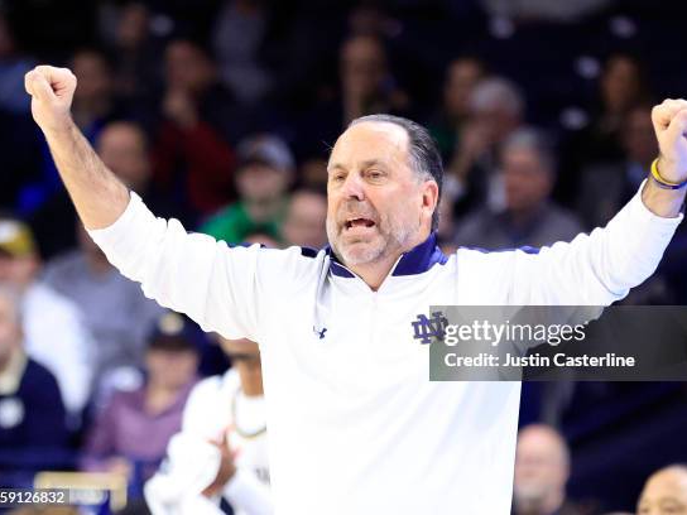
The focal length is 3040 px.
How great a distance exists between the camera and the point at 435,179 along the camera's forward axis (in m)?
7.24

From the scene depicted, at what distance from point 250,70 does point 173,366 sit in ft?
16.7

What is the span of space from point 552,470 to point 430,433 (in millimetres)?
3807

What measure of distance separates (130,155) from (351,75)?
1.29m

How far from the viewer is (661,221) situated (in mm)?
6453

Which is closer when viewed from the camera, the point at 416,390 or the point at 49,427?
the point at 416,390

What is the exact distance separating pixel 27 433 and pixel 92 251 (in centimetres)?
240

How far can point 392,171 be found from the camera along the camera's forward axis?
6.97 m

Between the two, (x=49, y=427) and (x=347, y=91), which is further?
(x=347, y=91)

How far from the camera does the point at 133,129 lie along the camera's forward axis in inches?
587

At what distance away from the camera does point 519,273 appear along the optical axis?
6908 mm

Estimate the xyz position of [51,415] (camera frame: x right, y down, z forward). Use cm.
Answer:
(-117, 64, 1218)

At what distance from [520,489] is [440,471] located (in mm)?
3673

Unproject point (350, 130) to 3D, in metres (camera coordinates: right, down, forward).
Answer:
(0.02, -0.30, 7.12)

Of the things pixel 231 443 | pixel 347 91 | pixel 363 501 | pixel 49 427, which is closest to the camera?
pixel 363 501

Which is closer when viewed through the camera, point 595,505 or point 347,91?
point 595,505

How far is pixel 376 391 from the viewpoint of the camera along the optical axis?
22.1 feet

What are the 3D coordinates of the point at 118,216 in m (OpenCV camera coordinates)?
(-0.50, -0.09, 6.80)

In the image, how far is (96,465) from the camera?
11.8 metres

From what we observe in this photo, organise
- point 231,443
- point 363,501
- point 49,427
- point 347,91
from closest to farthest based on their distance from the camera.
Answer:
point 363,501 → point 231,443 → point 49,427 → point 347,91

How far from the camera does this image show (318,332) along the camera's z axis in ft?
22.8

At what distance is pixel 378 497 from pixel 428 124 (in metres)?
8.56

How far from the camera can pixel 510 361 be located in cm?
695
